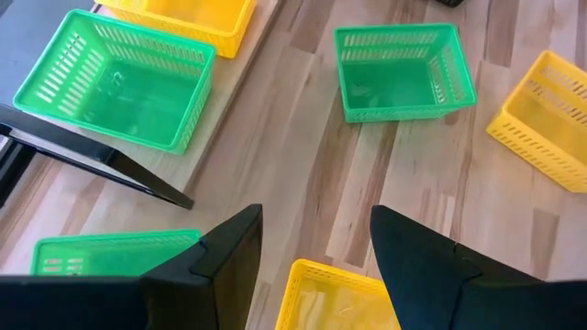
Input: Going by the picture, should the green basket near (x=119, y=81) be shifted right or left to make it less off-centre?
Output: right
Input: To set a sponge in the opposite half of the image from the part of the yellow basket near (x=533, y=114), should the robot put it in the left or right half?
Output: left
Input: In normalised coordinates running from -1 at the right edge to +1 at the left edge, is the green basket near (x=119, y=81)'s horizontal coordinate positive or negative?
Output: positive
